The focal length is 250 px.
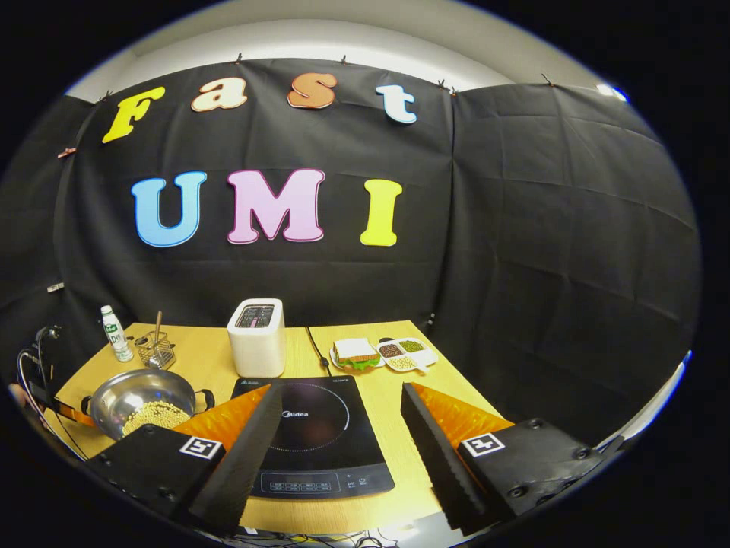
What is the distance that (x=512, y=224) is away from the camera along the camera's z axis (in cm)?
87.9

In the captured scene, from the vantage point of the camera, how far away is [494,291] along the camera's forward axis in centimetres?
97.8

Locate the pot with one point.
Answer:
(138, 391)

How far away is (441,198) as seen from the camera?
1.111 metres

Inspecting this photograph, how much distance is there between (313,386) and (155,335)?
0.496 meters

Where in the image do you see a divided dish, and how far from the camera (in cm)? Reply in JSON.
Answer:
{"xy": [406, 353], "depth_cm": 68.3}

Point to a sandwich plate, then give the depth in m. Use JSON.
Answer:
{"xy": [354, 353], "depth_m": 0.625}

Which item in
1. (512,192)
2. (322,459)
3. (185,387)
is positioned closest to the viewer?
(322,459)

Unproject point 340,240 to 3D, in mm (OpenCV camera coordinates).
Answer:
(-100, -154, 995)

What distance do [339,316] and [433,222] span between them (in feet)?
2.189

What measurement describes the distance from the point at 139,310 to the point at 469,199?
5.246 feet

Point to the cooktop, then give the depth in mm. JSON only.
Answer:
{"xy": [309, 425], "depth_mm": 358}

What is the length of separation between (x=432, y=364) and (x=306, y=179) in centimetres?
86.1

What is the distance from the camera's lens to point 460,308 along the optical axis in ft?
3.740

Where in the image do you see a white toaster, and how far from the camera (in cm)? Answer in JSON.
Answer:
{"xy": [258, 337], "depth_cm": 50.8}

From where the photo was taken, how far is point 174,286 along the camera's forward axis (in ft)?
2.506

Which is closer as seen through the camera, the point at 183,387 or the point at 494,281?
the point at 183,387

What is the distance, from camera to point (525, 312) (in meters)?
0.844

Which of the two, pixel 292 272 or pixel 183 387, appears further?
pixel 292 272

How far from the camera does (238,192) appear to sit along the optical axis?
0.789 meters

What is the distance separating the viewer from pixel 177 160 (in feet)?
2.078

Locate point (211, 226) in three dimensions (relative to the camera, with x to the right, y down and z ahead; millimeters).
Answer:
(-574, -211, 781)
